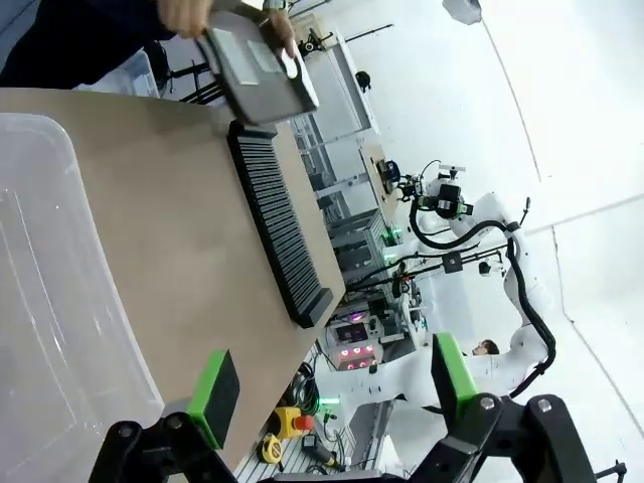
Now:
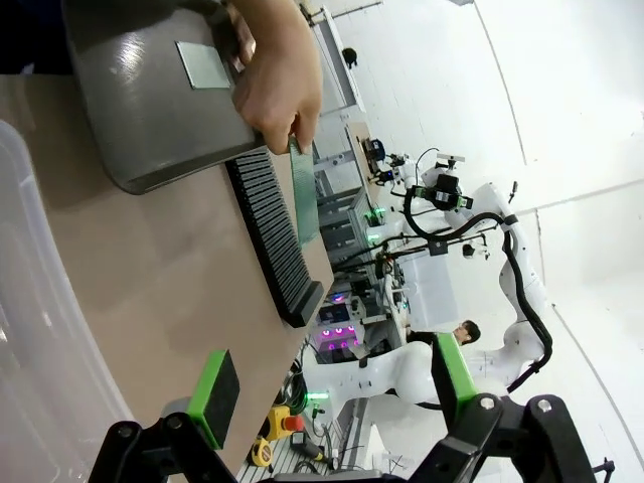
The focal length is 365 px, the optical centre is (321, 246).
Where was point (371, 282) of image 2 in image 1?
[388, 301]
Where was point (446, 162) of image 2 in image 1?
[448, 173]
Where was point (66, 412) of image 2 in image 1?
[87, 373]
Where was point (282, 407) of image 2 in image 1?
[293, 408]
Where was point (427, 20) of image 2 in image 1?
[437, 42]
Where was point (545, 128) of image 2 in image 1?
[558, 143]
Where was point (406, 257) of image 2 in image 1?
[421, 275]
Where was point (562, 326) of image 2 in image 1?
[581, 341]
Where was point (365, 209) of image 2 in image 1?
[381, 229]
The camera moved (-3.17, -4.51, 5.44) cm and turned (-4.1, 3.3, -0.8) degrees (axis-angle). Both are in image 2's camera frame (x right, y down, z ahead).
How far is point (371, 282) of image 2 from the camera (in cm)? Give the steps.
Match in image 1: (388, 301)
Lens distortion: small
Without the rotation = (388, 301) rotated by (4.1, -3.3, 0.8) degrees = (365, 275)
Parallax in y = 275 - 282 = -7 px, too small to triangulate
Depth ~ 270.0 cm
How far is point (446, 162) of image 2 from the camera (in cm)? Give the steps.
Match in image 1: (448, 173)
Lens distortion: too large to triangulate
Depth ~ 90.2 cm
